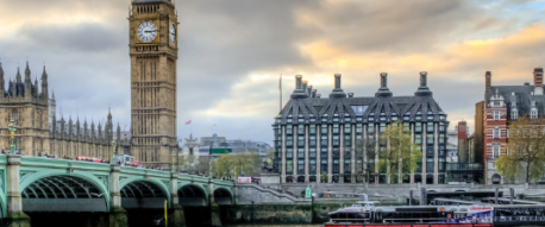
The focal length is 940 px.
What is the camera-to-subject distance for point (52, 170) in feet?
196

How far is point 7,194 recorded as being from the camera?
2132 inches

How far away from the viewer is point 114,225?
229 ft

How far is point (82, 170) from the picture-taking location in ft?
211

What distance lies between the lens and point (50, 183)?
67.3m

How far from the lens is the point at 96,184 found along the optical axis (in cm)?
6735
